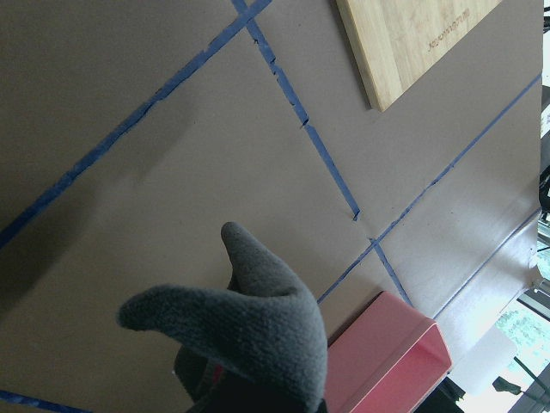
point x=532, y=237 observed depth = 100.7 centimetres
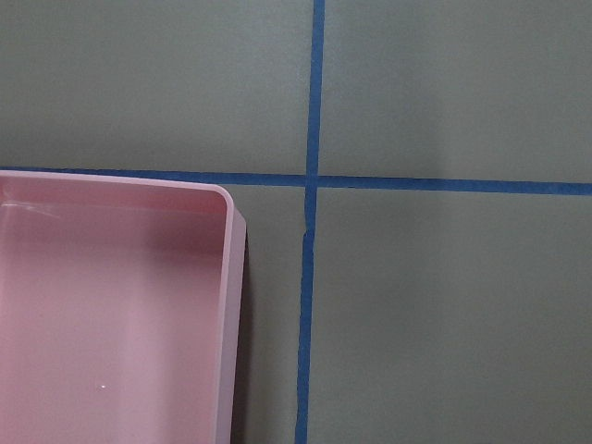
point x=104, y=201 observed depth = 35.7 centimetres
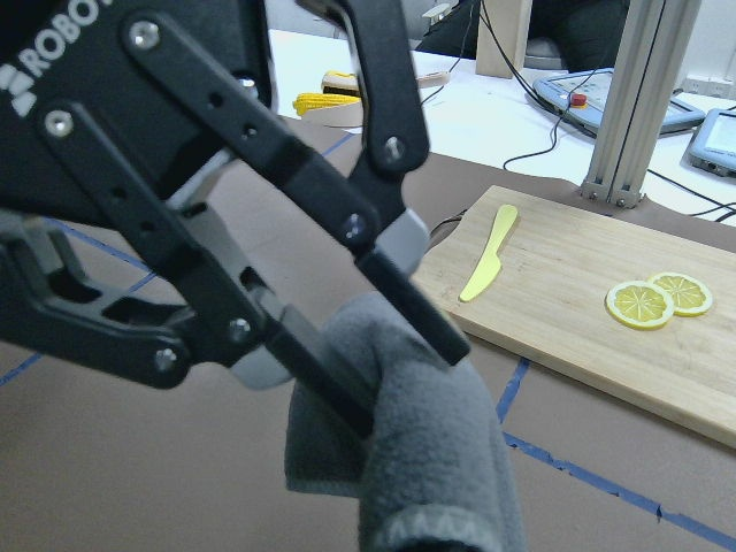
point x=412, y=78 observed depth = 13.6 centimetres
